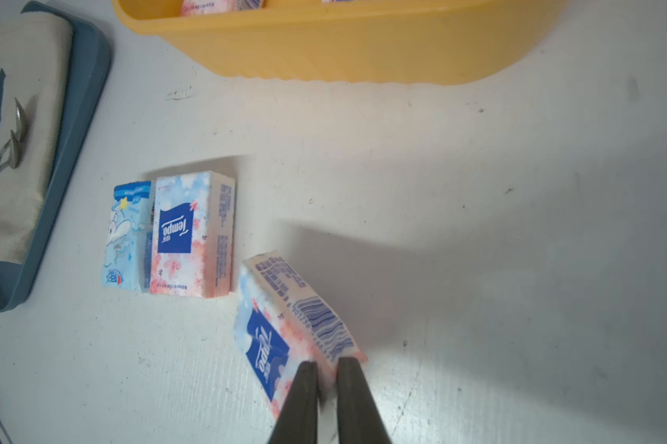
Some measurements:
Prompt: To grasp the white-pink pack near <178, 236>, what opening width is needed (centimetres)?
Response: about 5.3 cm

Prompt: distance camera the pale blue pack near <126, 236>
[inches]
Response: about 7.2 in

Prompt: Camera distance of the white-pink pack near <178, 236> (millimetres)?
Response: about 166 mm

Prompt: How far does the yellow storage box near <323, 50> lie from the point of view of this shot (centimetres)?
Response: about 12.5 cm

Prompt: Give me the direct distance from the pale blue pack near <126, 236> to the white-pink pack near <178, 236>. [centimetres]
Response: about 4.8 cm

